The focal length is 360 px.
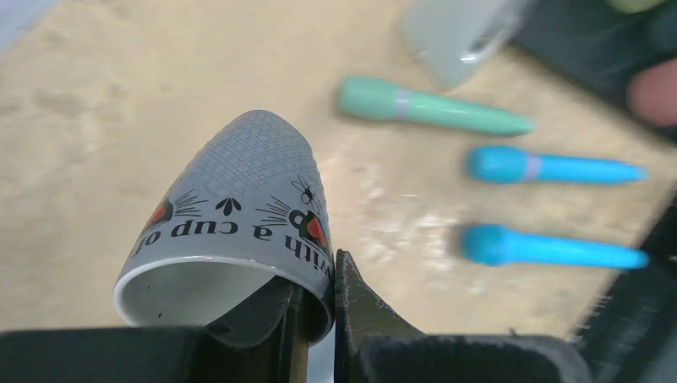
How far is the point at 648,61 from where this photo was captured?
0.48 meters

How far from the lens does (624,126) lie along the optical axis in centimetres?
47.5

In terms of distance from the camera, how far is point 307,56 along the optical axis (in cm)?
41.9

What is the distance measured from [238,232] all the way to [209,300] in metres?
0.05

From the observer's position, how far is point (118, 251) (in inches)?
14.98

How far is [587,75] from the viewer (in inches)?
18.47

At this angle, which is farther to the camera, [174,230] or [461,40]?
[461,40]

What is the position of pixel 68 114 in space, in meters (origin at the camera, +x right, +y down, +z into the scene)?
(-0.282, -0.080, 0.380)

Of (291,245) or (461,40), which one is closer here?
(291,245)

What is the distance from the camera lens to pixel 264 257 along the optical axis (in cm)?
9.7

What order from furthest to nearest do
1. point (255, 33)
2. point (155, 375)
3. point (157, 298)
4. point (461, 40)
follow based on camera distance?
1. point (255, 33)
2. point (461, 40)
3. point (157, 298)
4. point (155, 375)

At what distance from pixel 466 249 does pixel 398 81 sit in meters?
0.21

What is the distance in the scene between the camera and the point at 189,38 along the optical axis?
40.1 cm

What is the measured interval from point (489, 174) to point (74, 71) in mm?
461

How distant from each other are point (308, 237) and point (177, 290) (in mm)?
54

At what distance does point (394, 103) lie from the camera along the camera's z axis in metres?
0.39

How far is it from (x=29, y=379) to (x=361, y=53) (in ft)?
1.44

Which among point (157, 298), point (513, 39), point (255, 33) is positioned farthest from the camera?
point (513, 39)

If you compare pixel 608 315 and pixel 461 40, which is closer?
pixel 461 40

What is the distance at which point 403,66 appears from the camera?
435 millimetres

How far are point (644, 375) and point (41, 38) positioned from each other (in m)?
0.81

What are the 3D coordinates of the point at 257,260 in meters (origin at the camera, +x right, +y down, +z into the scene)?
(-0.021, 0.018, 0.096)

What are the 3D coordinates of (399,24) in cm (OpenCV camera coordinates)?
(7.3, -20.1, 43.6)
